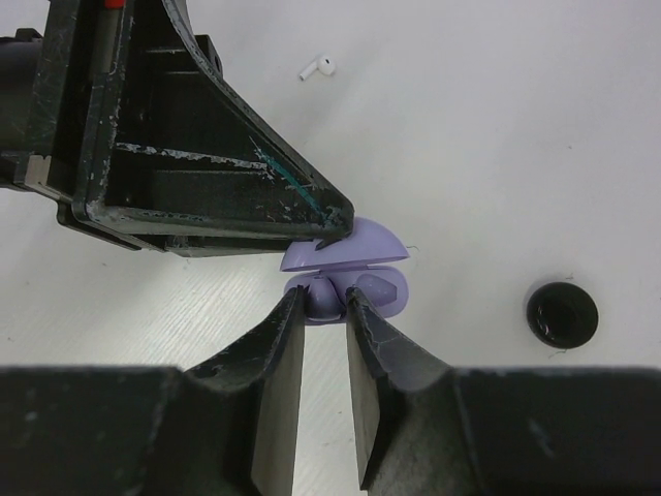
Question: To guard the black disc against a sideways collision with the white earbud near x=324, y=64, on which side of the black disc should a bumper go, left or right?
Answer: left

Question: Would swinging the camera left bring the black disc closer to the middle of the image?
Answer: no

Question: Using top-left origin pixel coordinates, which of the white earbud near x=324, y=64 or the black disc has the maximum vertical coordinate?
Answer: the black disc

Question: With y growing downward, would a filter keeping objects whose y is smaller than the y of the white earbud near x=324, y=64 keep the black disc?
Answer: no

